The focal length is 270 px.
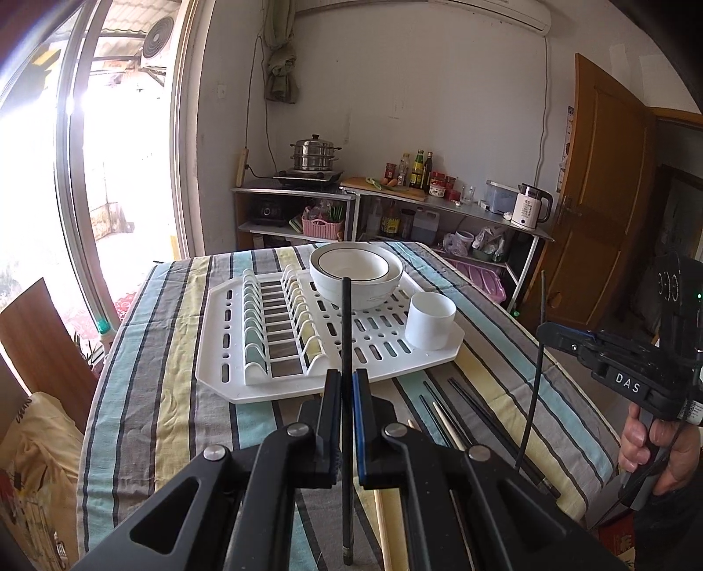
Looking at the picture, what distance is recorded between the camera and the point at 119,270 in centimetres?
165.3

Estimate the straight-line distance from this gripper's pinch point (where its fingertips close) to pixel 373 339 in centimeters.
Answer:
27.3

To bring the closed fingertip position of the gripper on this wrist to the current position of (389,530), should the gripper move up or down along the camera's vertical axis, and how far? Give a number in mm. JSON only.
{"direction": "down", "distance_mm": 172}

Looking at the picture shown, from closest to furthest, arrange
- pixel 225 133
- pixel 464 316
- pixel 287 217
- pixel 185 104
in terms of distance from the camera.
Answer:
pixel 464 316 → pixel 185 104 → pixel 225 133 → pixel 287 217

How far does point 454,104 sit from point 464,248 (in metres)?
0.966

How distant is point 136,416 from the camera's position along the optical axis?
0.779 ft

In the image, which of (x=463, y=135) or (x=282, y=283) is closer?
(x=282, y=283)

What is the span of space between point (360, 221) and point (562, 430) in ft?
4.767

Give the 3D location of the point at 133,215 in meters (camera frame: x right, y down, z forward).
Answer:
(-1.464, -0.633, 1.329)

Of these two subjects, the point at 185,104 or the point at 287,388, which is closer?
the point at 287,388

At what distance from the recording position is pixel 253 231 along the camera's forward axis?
1.541 m

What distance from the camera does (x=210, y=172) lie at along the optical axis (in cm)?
116.7

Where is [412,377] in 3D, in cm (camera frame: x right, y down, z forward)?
(8.8, 9.5, 35.4)

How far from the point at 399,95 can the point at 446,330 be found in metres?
1.685

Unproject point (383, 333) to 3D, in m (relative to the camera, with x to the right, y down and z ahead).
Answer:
(0.055, 0.040, 0.415)

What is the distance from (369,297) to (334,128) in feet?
5.321

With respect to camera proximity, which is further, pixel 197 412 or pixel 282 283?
pixel 282 283

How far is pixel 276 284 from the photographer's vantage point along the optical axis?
502mm

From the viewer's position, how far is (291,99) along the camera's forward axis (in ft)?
4.598

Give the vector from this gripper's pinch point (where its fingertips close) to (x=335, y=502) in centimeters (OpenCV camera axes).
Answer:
(-1.2, 15.1, 7.7)

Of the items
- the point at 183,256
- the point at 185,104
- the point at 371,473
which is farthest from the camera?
the point at 183,256

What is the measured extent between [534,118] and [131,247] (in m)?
3.000

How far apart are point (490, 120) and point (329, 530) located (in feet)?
6.475

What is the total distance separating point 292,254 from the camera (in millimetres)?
621

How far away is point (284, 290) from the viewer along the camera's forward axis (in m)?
0.486

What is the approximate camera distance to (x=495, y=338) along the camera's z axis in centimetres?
43.8

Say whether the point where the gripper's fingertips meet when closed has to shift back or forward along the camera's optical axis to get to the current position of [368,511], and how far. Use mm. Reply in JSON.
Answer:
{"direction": "forward", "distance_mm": 72}
